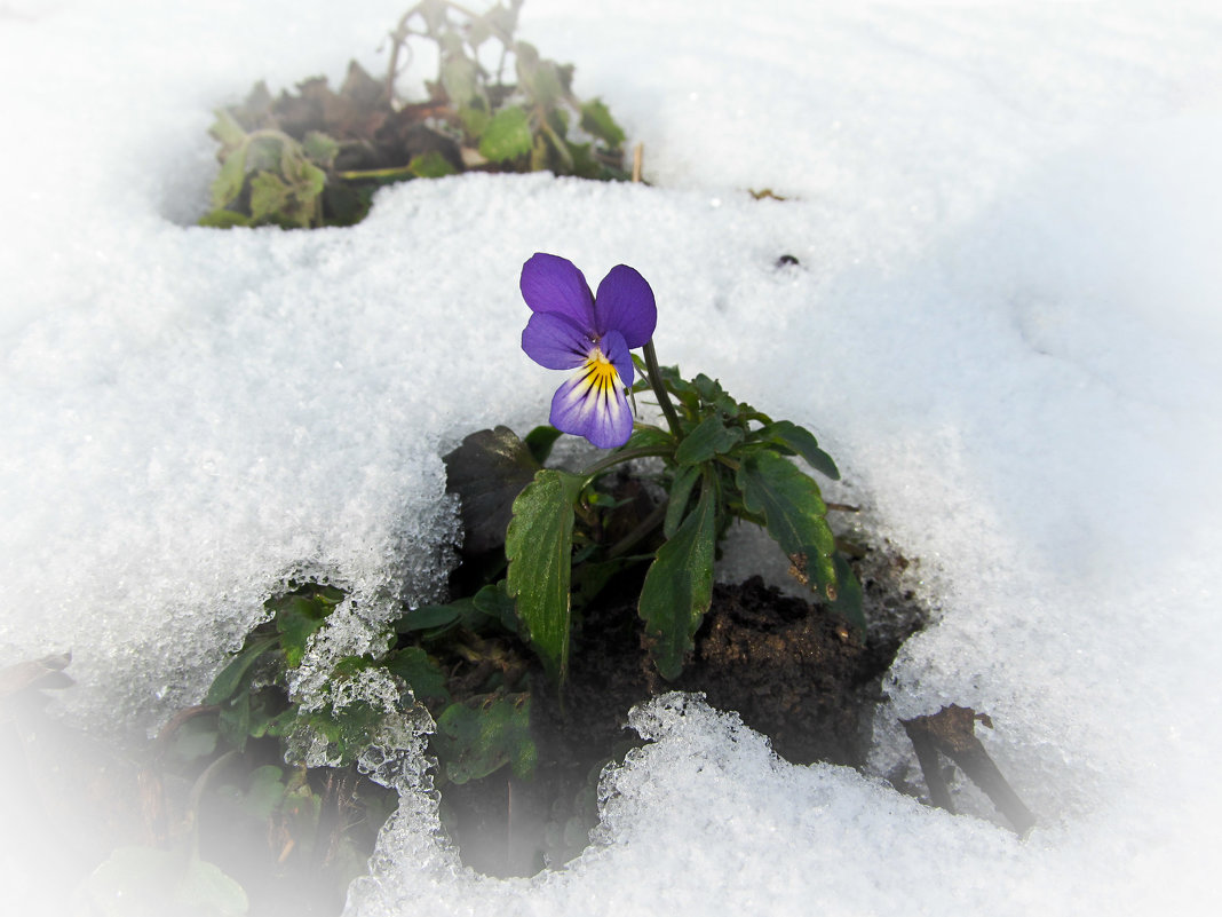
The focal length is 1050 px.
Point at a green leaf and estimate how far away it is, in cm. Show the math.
Position in the image: (544, 563)
Endpoints: (544, 468), (554, 679)
Span in pixels = sqrt((554 - 544)^2 + (679 - 468)^2) = 211 px
Actual span ≈ 3.3 cm
Distance = focal length * actual span / span in pixels = 1050 * 3.3 / 211 = 16.4 cm
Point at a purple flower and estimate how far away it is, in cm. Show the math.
Position in the image: (588, 341)
Endpoints: (569, 261), (608, 447)
Span in pixels = sqrt((608 - 569)^2 + (447 - 261)^2) = 190 px
Actual span ≈ 2.9 cm
Distance = focal length * actual span / span in pixels = 1050 * 2.9 / 190 = 16.0 cm
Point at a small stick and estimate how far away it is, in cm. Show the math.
Position in the image: (968, 758)
Endpoints: (919, 717), (1029, 830)
Span in pixels = sqrt((1029 - 919)^2 + (830 - 717)^2) = 158 px
Actual span ≈ 2.6 cm
Distance = focal length * actual span / span in pixels = 1050 * 2.6 / 158 = 17.3 cm
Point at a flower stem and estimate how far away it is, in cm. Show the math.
Position in the image: (660, 388)
Endpoints: (645, 344), (677, 436)
Span in pixels = sqrt((677 - 645)^2 + (436 - 344)^2) = 97 px
Actual span ≈ 1.6 cm
Distance = focal length * actual span / span in pixels = 1050 * 1.6 / 97 = 17.3 cm
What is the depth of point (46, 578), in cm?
17.1
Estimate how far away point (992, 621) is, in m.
0.176
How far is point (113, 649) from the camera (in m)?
0.170
